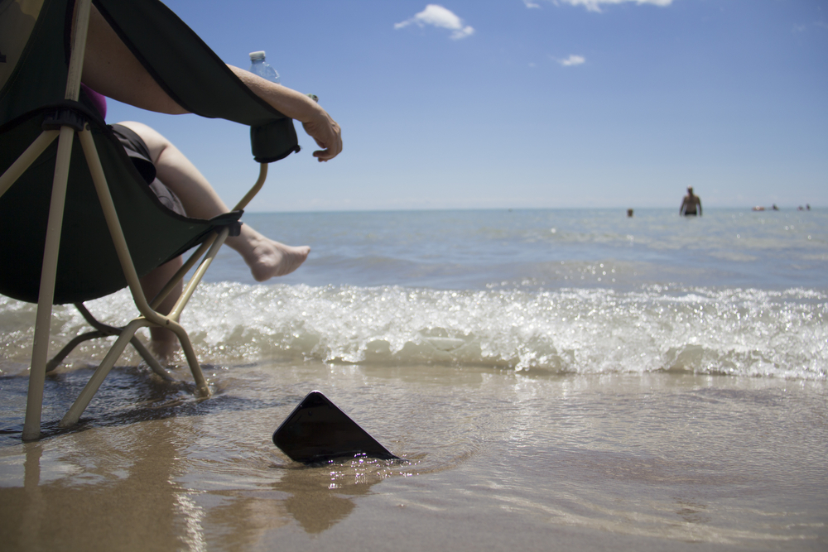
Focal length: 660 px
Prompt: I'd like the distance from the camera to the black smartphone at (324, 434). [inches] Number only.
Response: 24.1

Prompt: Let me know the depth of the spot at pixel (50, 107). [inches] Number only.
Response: 23.7

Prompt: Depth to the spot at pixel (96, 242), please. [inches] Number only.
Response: 28.8

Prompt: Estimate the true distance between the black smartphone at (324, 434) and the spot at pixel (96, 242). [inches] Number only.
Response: 13.7

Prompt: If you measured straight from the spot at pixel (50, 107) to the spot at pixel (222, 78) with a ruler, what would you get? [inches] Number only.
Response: 6.6

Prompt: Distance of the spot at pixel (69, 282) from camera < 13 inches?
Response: No.

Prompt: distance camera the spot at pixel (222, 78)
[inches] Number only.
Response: 27.3

